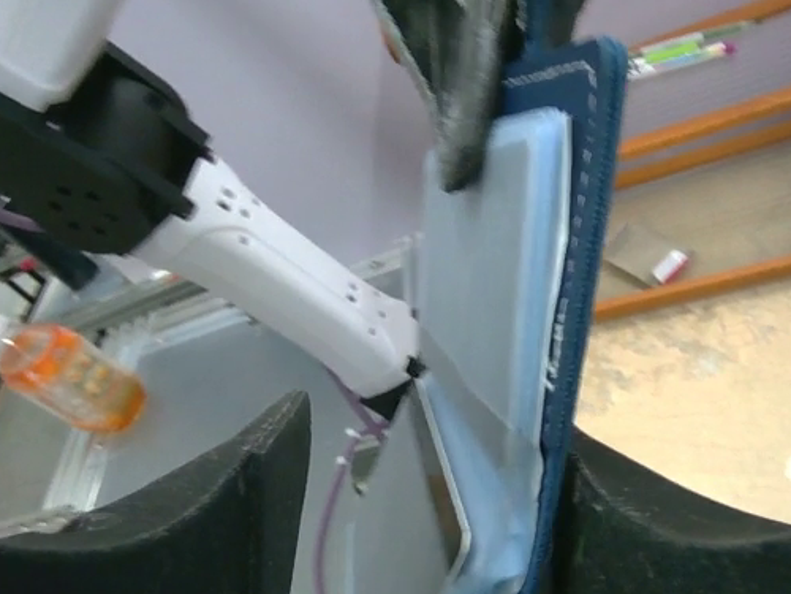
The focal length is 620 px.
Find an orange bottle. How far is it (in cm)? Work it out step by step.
Pixel: (49, 363)
Endpoints: (35, 401), (76, 333)
Apparent span = √((76 - 35)² + (401 - 333)²) = 79 px
True span ≈ 9.0 cm
Depth = focal length · true span / apparent span = 620 · 9.0 / 79 = 70.6 cm
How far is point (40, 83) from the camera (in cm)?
27.7
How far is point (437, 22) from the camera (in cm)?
14.8
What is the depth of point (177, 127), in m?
0.345
